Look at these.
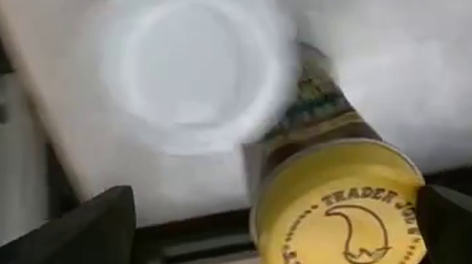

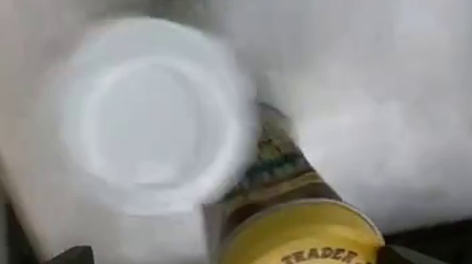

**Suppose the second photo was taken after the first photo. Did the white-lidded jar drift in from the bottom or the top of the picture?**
the top

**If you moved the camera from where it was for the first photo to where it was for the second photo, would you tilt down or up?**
up

